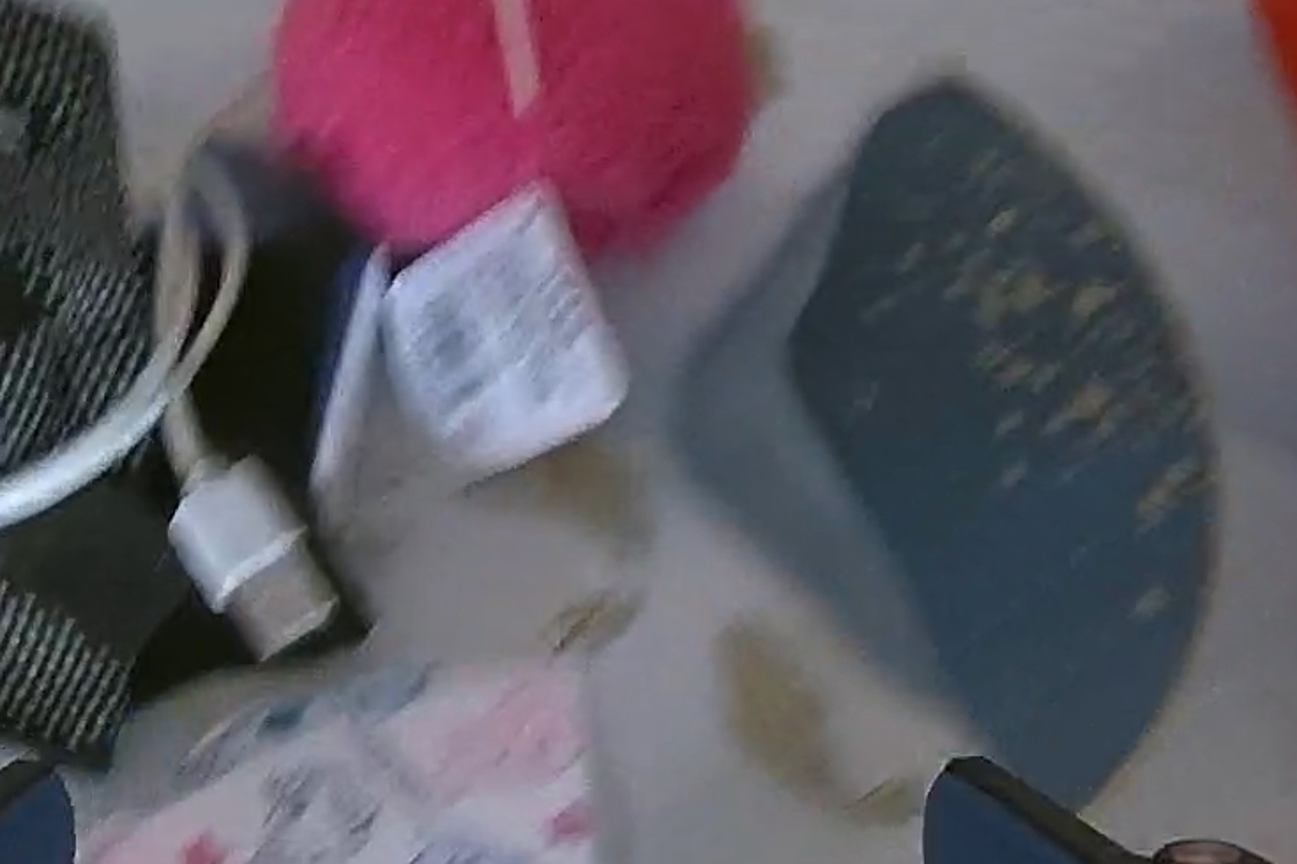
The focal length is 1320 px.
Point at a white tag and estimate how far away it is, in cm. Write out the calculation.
Position in the image: (504, 338)
Edges: (446, 240), (546, 453)
Size in the image = sqrt((546 - 446)^2 + (453 - 240)^2) = 235 px
True size ≈ 4.6 cm
Depth = focal length * true size / size in the image = 1320 * 4.6 / 235 = 25.8 cm
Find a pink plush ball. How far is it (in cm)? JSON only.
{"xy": [515, 57], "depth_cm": 22.3}
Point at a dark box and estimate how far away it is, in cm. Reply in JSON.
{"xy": [285, 304], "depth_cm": 23.5}
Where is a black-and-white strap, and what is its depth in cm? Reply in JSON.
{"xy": [22, 267], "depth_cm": 19.8}
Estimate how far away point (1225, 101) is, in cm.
33.0
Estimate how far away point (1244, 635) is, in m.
0.25
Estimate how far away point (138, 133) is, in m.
0.30
